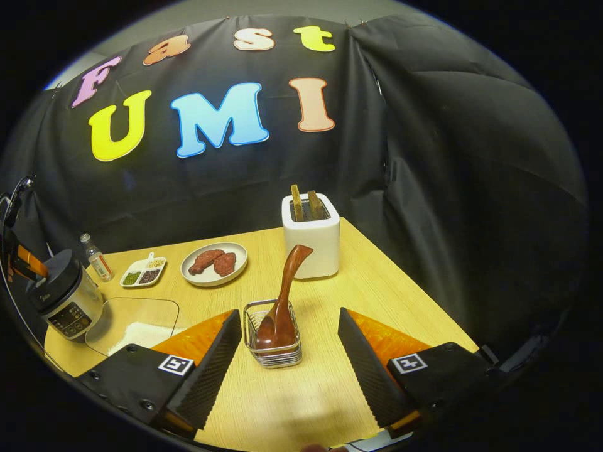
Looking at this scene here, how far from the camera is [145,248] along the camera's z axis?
644 millimetres

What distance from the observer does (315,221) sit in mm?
406

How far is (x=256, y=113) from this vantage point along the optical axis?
641mm

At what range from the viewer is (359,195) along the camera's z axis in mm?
920

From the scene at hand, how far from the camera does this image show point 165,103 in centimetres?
48.6

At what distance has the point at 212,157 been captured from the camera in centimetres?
65.4

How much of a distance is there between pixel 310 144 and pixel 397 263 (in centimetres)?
70.8

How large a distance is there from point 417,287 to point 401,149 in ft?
2.221

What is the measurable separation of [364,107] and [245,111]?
0.541 m

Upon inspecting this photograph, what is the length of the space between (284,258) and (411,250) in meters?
0.559

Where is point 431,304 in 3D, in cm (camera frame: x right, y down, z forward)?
(27.9, 18.6, 32.9)

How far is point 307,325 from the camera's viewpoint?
0.330 meters

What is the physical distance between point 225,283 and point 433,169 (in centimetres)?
83.2

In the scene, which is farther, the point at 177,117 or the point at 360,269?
the point at 177,117

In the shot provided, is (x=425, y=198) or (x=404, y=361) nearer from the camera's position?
(x=404, y=361)

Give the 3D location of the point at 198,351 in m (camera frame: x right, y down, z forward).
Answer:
(-0.053, 0.076, 0.075)

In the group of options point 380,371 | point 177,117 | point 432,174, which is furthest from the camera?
point 432,174

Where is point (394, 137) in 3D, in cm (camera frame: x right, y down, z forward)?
(42.8, -45.3, 75.9)

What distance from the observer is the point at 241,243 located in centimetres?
64.9

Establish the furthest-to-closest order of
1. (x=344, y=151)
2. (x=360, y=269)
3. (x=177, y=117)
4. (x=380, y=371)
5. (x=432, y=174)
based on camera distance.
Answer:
(x=344, y=151) → (x=432, y=174) → (x=177, y=117) → (x=360, y=269) → (x=380, y=371)

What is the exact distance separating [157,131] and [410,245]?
44.92 inches

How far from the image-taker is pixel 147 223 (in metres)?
0.645
